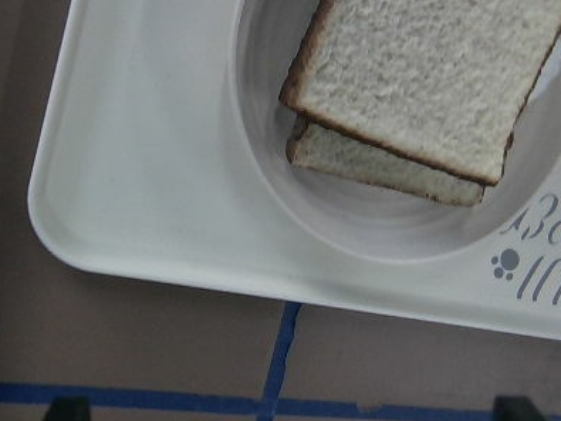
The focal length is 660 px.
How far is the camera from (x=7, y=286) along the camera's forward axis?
0.286 meters

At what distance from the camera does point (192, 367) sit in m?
0.331

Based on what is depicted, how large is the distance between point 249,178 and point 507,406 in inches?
7.56

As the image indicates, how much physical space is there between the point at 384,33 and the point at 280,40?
4.8 cm

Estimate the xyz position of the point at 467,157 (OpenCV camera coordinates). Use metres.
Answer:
(0.085, -0.024, 0.304)

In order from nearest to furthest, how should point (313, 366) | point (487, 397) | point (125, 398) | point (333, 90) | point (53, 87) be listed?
point (53, 87) → point (333, 90) → point (125, 398) → point (313, 366) → point (487, 397)

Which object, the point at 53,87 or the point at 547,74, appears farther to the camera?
the point at 547,74

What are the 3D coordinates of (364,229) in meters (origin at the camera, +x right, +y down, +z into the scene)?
(0.043, 0.010, 0.344)

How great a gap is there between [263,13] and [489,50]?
0.102 meters

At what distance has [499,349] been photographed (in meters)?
0.412

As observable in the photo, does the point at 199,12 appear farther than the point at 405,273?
No

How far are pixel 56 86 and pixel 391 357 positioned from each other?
235mm

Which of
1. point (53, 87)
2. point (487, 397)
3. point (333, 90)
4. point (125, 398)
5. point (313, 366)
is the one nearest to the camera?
point (53, 87)

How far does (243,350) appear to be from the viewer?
0.341m

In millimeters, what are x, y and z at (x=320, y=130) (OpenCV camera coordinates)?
(18, -37, 305)

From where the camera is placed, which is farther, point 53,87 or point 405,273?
point 405,273

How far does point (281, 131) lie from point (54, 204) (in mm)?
110

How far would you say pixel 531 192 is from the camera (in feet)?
1.157

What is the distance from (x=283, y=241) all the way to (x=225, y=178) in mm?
46

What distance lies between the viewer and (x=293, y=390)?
0.359 metres

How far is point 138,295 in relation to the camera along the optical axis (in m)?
0.311

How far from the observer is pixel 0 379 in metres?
0.294

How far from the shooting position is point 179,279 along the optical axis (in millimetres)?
305
